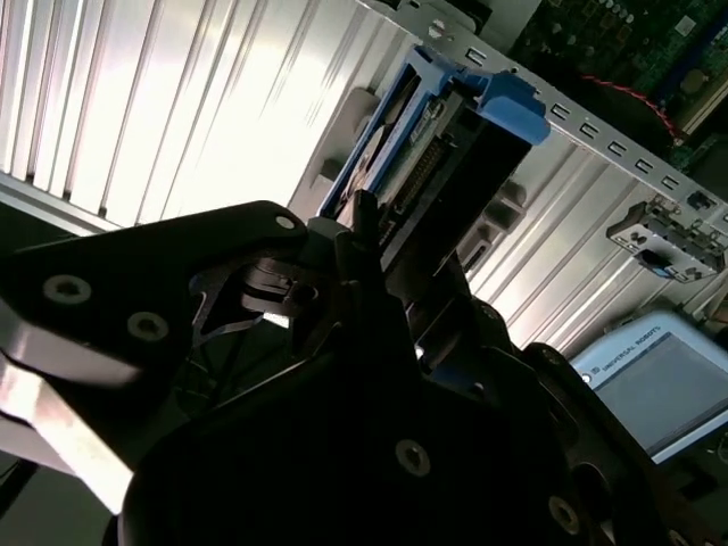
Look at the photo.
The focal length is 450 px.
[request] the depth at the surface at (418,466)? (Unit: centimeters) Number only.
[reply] 6.7
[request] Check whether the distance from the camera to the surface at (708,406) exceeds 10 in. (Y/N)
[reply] Y
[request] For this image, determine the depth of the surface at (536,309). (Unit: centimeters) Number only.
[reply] 53.2
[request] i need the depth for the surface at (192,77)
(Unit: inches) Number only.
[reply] 16.4
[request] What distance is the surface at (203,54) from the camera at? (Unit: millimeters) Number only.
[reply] 407
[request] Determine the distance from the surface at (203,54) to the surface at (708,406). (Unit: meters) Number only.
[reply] 0.718
